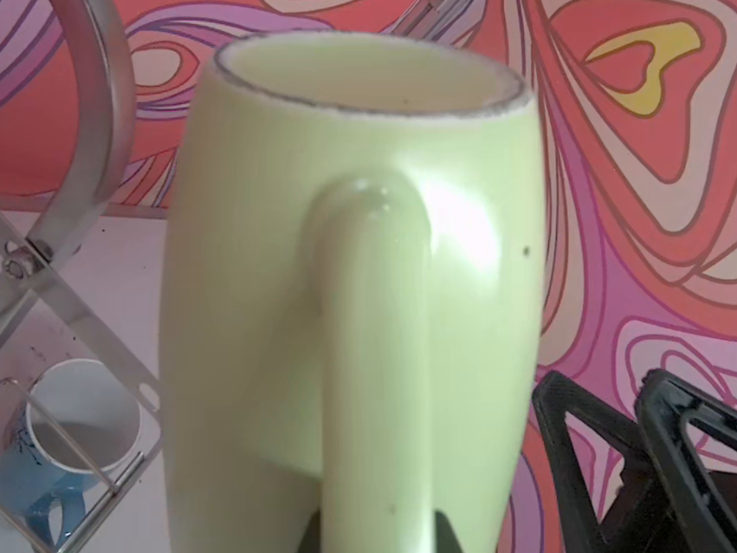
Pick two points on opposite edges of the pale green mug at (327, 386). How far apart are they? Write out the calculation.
True size ≈ 6.6 cm
Opposite edges: (161, 373), (527, 403)
Apparent size = √((527 - 161)² + (403 - 373)²) = 367 px
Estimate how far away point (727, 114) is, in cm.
55.0
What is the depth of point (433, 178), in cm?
8.5
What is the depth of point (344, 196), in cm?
8.2
